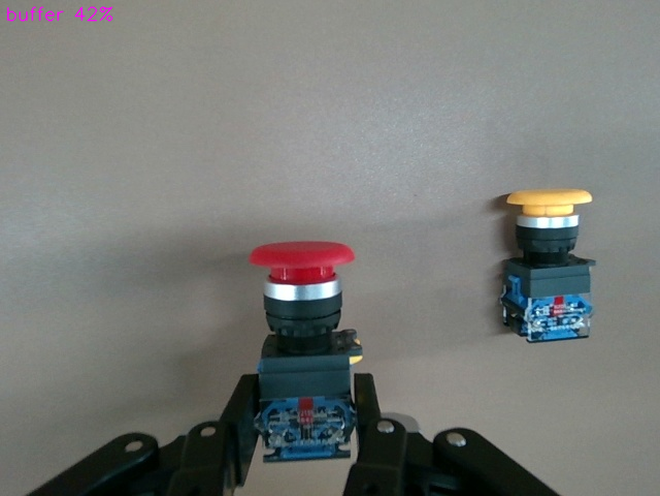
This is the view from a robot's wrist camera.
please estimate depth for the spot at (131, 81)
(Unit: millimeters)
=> About 204 millimeters from the camera.
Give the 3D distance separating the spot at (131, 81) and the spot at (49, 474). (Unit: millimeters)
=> Straight line: 222 millimeters.
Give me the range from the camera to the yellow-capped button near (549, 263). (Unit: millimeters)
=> I'd estimate 202 millimeters.
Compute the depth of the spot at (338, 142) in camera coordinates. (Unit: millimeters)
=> Estimated at 212 millimeters.
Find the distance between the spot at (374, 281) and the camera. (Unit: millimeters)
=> 221 millimeters, roughly.
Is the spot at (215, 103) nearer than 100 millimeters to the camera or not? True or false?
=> False.
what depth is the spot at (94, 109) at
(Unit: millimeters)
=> Approximately 205 millimeters.
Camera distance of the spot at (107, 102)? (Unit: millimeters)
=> Approximately 205 millimeters.
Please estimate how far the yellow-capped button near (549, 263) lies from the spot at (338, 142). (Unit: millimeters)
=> 125 millimeters
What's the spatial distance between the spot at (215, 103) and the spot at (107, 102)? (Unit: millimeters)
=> About 55 millimeters, straight-line.
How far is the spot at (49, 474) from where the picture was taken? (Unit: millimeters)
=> 225 millimeters, roughly.
